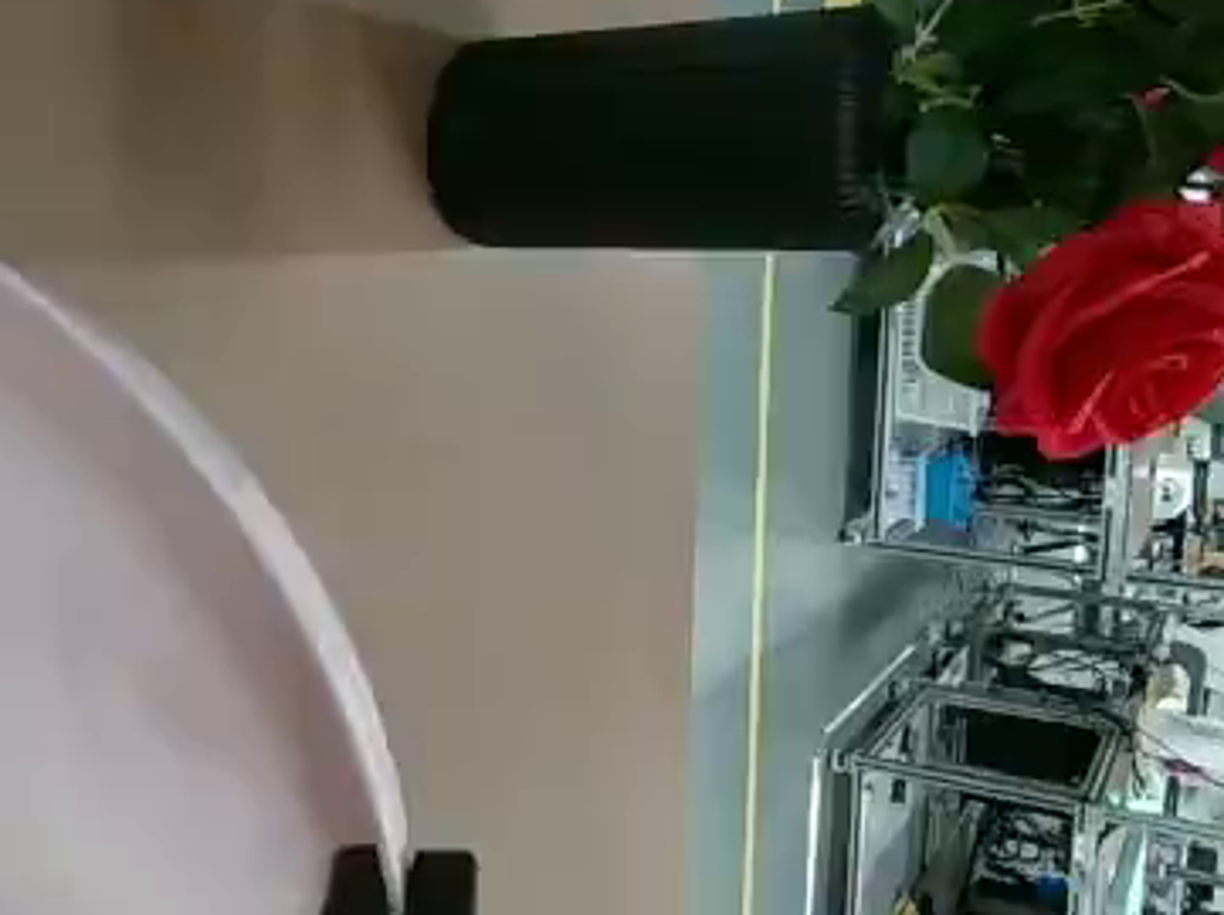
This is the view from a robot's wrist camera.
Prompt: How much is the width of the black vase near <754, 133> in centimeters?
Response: About 8.7 centimeters, judging by the image.

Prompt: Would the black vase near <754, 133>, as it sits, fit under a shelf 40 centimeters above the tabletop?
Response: yes

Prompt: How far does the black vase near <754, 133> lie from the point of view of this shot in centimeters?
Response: 50.1 centimeters from the camera.

